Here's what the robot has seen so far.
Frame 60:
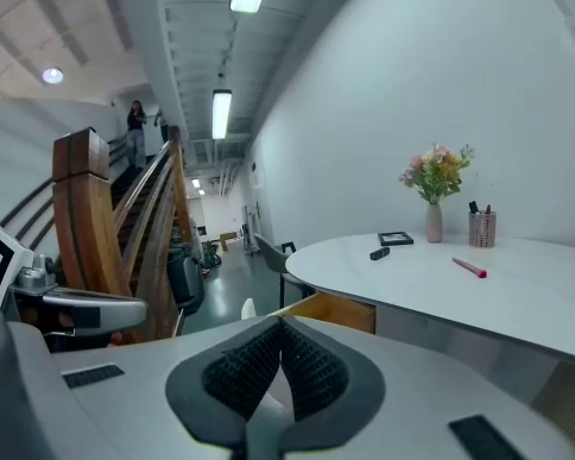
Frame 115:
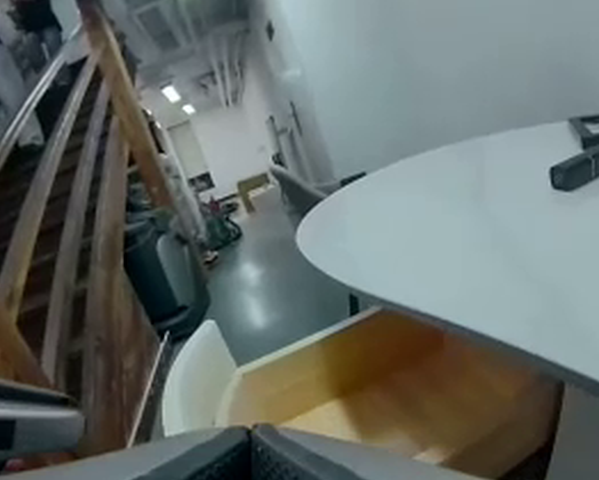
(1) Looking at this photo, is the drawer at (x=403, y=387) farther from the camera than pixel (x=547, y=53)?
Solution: No.
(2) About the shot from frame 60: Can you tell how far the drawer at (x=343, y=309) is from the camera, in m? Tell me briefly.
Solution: The depth of the drawer at (x=343, y=309) is 0.6 meters.
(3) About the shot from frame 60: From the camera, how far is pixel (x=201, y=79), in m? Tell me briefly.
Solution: By my estimate, pixel (x=201, y=79) is 1.7 meters from the camera.
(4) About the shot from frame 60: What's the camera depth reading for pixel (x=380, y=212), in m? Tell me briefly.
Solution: The distance between the lens and pixel (x=380, y=212) is 0.9 meters.
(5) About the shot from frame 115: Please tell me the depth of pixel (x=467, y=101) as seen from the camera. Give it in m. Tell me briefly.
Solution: Pixel (x=467, y=101) lies at roughly 1.0 meters from the camera.
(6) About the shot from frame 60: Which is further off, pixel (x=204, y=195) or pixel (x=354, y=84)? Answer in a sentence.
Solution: Looking at pixel (x=204, y=195) and pixel (x=354, y=84), the one further back is pixel (x=204, y=195).
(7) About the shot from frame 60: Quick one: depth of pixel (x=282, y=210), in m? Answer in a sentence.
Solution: The estimated depth of pixel (x=282, y=210) from the camera is 2.4 meters.
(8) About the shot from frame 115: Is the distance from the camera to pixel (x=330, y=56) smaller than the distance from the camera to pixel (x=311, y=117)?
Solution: Yes.
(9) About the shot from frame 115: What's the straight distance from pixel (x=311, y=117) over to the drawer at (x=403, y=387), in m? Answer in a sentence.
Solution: The Euclidean distance from pixel (x=311, y=117) to the drawer at (x=403, y=387) measures 2.6 meters.
